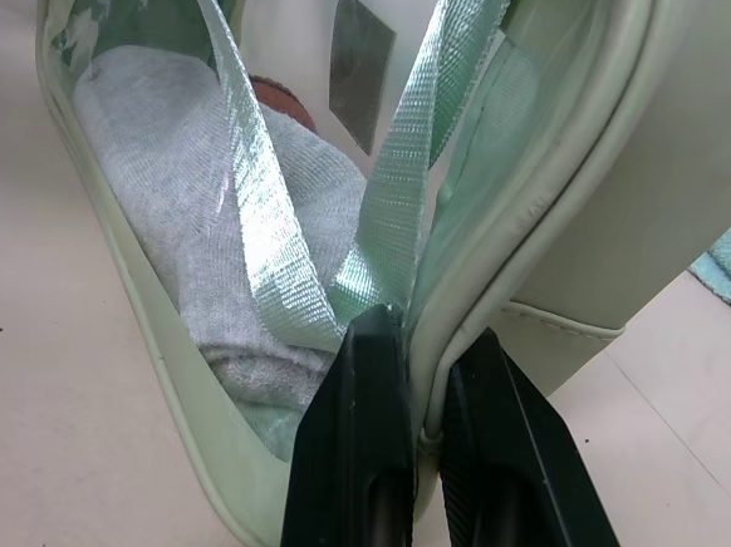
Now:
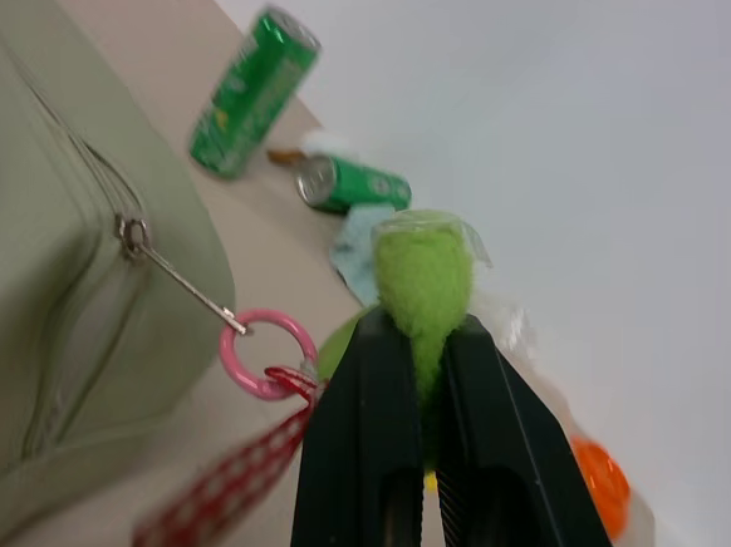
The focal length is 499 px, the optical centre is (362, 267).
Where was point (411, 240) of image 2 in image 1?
moved
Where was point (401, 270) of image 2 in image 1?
moved
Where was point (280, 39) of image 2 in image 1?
out of view
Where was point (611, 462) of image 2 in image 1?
out of view
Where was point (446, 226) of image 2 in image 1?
moved
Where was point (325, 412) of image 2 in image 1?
on the gripper
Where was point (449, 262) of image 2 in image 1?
moved
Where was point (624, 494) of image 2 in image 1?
out of view
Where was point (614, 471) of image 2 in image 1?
out of view
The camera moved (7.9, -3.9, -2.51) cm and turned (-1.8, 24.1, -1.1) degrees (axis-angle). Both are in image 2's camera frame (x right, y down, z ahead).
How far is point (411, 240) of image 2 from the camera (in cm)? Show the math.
Match in image 1: it moved, so can't triangulate
Depth by eye: about 8.2 cm
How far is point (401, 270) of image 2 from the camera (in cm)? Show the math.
Match in image 1: it moved, so can't triangulate
Depth by eye: about 8.0 cm
